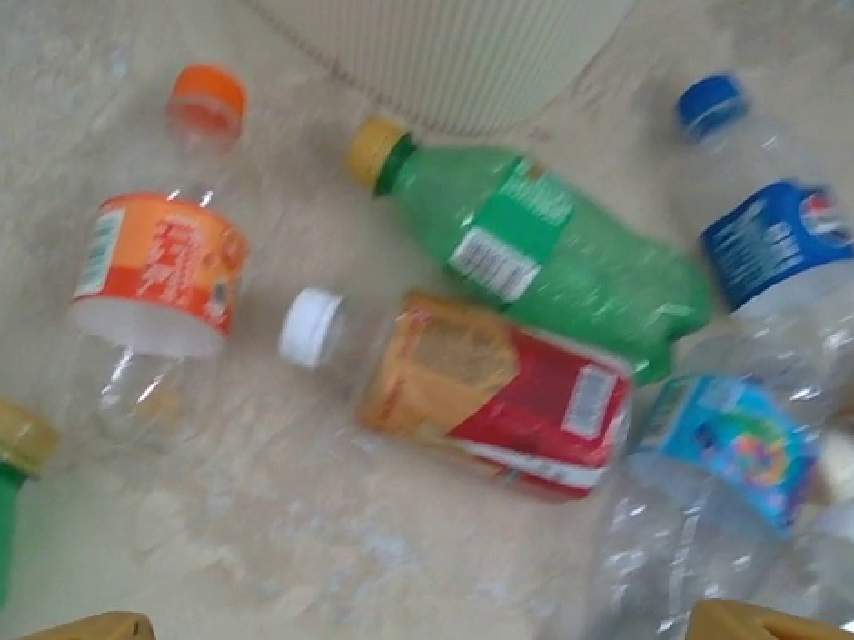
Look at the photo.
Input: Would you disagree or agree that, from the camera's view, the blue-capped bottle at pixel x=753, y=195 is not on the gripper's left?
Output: Agree
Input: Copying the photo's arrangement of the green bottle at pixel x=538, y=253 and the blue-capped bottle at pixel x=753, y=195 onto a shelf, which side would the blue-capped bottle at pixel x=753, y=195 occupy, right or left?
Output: Right
